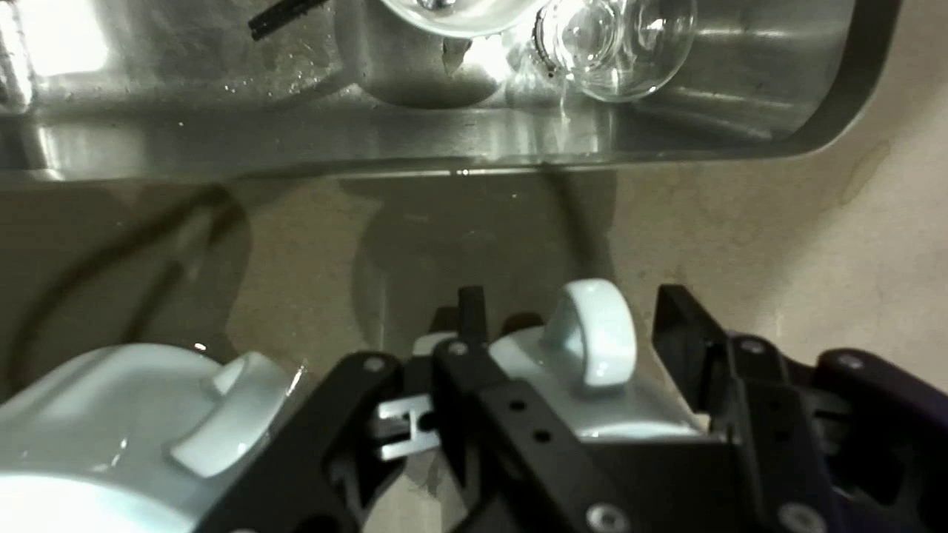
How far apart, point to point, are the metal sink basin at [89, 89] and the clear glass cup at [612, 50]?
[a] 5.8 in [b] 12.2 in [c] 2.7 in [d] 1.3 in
[b]
